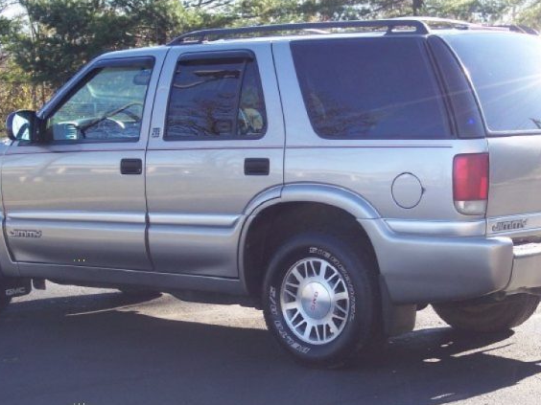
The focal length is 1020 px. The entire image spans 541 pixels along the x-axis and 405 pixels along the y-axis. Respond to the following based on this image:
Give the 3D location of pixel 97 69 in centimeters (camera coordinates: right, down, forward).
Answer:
(-125, -96, 735)

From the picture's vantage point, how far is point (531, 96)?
618cm

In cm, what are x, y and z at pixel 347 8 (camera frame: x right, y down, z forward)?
(247, -624, 3273)

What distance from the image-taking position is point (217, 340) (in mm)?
7232

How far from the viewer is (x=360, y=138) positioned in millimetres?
5979

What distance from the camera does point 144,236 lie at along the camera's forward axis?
22.5 feet

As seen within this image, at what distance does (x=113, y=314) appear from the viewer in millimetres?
8260

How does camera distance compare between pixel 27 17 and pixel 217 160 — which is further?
pixel 27 17

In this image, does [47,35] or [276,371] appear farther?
[47,35]

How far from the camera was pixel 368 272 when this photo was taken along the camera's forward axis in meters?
5.99

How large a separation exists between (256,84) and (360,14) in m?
27.0

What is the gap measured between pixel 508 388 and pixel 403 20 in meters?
2.26

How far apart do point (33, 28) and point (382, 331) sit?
36.4 m

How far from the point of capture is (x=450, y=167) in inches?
220

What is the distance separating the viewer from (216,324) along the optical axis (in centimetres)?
783

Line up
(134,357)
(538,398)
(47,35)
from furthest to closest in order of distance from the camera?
1. (47,35)
2. (134,357)
3. (538,398)

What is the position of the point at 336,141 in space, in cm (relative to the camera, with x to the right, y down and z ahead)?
(39, -36, 606)

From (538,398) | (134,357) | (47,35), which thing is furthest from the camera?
(47,35)

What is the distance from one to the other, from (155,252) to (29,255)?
1.26 metres

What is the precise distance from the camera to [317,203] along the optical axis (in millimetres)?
6197

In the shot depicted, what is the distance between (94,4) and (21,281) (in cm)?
2768

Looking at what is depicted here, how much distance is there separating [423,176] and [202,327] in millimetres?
2672
